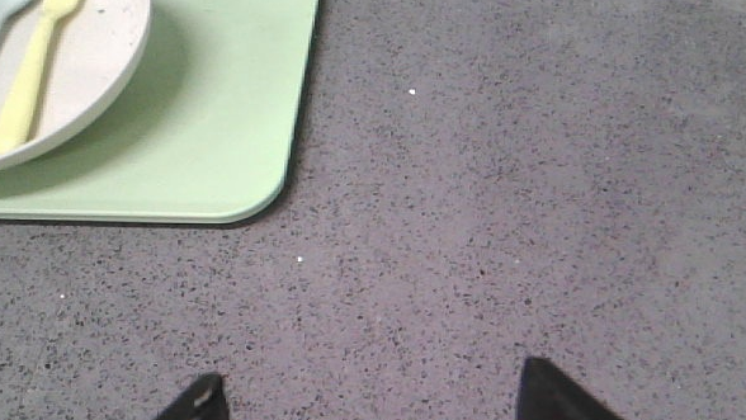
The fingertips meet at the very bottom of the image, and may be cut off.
To center the plate at (98, 47) on the tool axis, the gripper moves 7.6 inches to the left and 1.7 inches up.
In this image, the depth of the plate at (98, 47) is roughly 17.3 inches.
